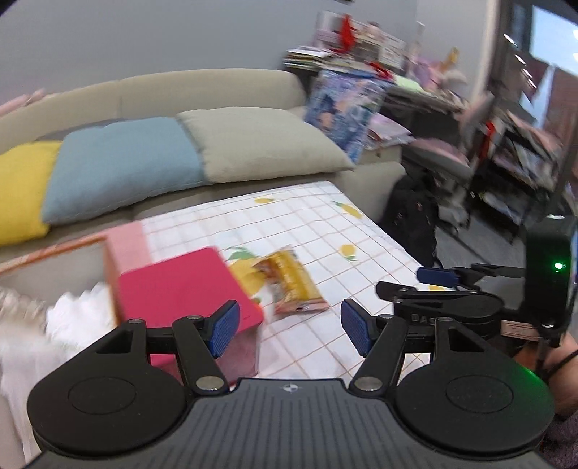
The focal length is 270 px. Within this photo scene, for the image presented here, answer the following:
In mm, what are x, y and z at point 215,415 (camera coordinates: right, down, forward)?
(-16, 38, 48)

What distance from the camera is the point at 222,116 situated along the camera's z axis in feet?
2.434

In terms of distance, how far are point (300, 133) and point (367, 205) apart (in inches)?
14.69

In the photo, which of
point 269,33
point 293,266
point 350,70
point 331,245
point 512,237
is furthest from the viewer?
point 512,237

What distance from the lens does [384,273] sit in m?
0.467

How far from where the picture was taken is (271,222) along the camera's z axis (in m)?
0.549

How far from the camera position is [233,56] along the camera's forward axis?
117.8 centimetres

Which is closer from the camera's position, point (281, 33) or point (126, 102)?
point (126, 102)

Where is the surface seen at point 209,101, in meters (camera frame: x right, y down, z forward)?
(-0.379, -0.651, 1.094)

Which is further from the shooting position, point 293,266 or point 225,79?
point 225,79

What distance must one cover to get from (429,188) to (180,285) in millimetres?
1100

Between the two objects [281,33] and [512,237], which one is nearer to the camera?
[281,33]

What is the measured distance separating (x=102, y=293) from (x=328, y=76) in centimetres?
102.3

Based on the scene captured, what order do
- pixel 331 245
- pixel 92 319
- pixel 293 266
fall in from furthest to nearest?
1. pixel 331 245
2. pixel 293 266
3. pixel 92 319

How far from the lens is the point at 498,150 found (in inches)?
55.29

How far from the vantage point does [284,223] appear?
0.552 m

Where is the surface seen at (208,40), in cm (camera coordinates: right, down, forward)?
(-42.3, -103.5, 105.2)

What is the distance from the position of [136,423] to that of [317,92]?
1.098 meters

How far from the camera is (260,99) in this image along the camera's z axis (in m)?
1.227

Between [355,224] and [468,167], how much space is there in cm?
113.5

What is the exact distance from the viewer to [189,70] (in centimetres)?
108.1

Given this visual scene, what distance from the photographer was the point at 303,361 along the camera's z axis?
31.7cm

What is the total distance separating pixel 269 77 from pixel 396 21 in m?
1.298
